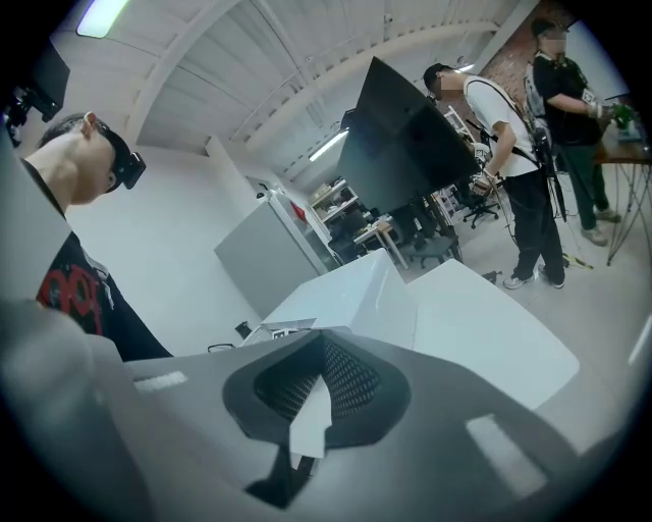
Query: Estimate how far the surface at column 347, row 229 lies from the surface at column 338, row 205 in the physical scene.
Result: 885 millimetres.
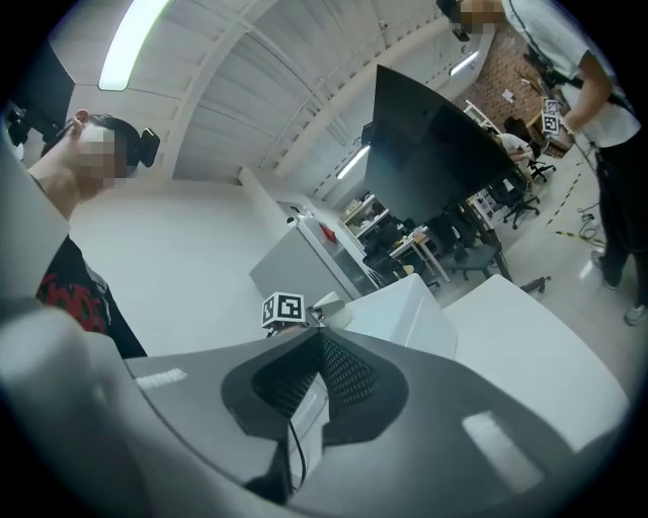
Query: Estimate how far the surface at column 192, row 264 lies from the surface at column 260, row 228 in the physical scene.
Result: 837 millimetres.
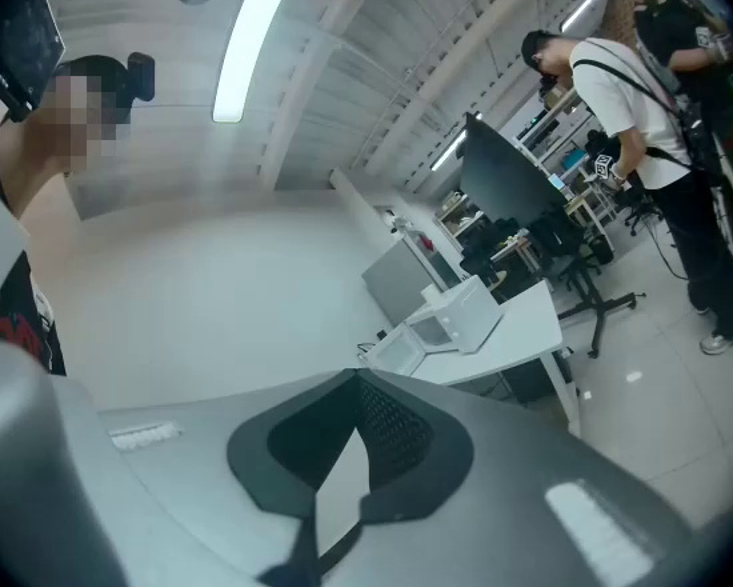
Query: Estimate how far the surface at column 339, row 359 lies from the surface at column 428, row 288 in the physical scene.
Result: 804 millimetres.
